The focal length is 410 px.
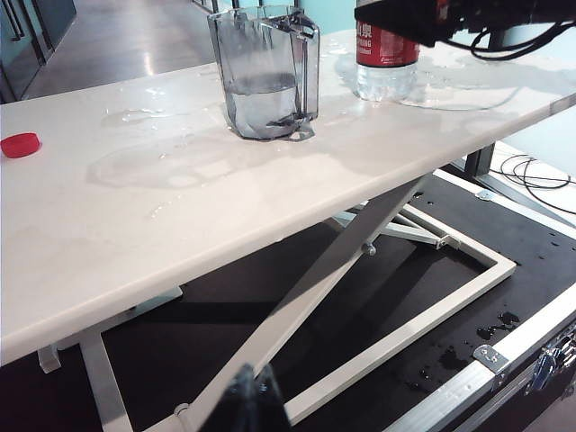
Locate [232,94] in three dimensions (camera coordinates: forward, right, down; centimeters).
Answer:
(37.1, -5.7, -11.2)

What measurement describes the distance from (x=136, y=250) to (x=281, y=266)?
48.1 centimetres

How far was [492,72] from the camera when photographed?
20.30 inches

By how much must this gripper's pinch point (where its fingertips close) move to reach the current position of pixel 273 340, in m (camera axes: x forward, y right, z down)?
(0.381, -0.017, 0.106)

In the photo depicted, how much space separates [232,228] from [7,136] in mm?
327

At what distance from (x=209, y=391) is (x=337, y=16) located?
2807mm

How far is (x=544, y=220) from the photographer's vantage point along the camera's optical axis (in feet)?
2.585

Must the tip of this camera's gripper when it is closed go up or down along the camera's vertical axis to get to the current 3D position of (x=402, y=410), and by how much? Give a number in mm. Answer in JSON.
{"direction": "down", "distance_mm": 196}

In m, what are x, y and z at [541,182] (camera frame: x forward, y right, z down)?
(1.672, 0.999, -0.142)

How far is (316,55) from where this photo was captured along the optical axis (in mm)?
341

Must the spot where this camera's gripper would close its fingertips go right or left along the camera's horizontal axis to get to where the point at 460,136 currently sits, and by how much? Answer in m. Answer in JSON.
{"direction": "right", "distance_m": 0.157}

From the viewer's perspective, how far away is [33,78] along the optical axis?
310.4cm

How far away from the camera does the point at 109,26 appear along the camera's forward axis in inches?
185.96

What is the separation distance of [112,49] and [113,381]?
405.4 cm

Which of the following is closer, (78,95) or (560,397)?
(78,95)

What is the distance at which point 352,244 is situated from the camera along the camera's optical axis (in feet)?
1.604

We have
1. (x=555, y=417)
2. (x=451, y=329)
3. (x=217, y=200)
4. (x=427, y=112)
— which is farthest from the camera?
(x=555, y=417)

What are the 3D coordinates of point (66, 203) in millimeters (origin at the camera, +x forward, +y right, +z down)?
(309, -173, -10)

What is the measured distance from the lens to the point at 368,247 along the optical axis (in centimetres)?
48.2

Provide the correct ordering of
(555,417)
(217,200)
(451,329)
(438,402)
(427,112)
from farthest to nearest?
(555,417) > (451,329) > (438,402) > (427,112) > (217,200)

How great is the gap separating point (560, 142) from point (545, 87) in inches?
58.64

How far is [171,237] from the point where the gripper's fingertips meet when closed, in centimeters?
18.7

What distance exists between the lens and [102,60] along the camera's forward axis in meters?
3.584

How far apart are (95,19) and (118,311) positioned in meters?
5.969

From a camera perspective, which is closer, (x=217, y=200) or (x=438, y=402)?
(x=217, y=200)

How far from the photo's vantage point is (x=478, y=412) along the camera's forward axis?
0.531 meters

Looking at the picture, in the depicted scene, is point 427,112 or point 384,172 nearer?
point 384,172
